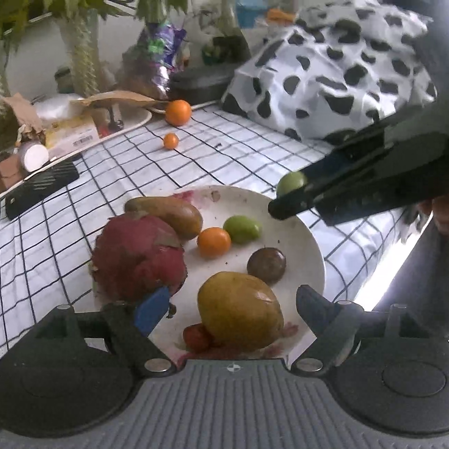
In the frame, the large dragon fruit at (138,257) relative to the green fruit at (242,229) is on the left.
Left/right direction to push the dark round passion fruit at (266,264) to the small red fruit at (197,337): left.
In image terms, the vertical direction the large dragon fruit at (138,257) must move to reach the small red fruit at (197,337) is down.
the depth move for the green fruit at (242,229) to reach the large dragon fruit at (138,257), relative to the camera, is closer
